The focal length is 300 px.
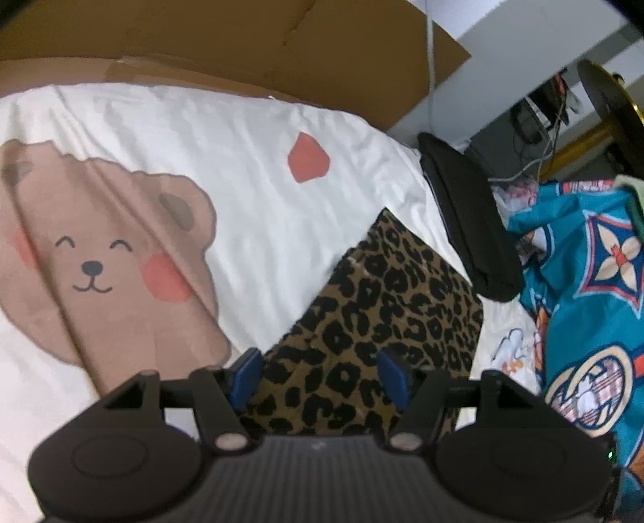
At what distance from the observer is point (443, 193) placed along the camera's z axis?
421mm

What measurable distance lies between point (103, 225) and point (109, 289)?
0.047 meters

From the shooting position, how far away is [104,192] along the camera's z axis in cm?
16.6

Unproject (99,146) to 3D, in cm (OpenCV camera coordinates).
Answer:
(-17.8, -11.1, 17.2)

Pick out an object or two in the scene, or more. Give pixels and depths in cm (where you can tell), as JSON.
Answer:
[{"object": "teal patterned cloth", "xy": [583, 301]}, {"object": "folded black garment", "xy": [471, 233], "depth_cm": 41.3}]

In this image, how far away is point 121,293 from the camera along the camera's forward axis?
15.7 centimetres

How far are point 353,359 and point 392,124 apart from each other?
1.424 ft

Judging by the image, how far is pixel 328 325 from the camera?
195 millimetres

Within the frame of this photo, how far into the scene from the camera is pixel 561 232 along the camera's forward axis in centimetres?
42.7

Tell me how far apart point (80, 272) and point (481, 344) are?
1.452 feet

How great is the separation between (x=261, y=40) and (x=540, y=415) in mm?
434

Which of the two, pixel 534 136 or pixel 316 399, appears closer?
pixel 316 399

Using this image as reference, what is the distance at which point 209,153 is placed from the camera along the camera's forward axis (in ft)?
0.777

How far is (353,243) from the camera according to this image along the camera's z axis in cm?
29.4

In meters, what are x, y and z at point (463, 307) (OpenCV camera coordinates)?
(0.163, 0.027, 0.305)

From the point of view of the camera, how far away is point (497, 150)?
70.9cm

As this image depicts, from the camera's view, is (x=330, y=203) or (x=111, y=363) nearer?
(x=111, y=363)

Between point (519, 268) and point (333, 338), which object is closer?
point (333, 338)
